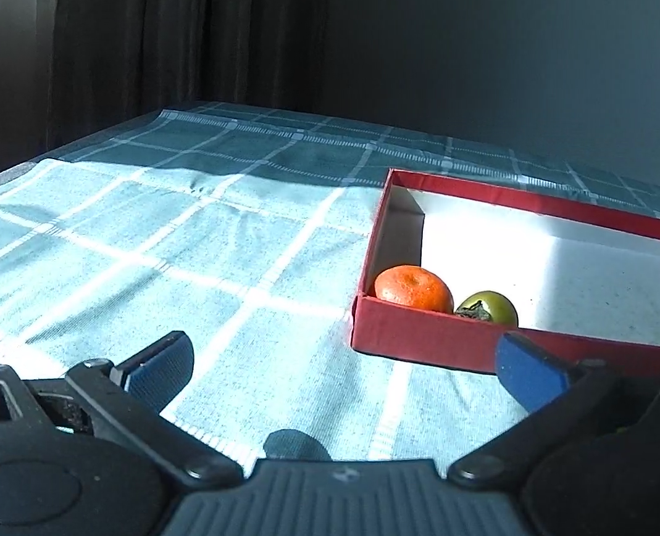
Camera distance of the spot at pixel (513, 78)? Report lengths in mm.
1063
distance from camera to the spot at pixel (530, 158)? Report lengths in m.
0.598
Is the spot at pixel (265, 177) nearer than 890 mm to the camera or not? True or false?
True
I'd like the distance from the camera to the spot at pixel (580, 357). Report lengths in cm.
20.0
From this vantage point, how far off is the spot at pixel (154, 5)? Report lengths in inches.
29.0
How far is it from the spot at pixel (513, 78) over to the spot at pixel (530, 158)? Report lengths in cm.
60.6
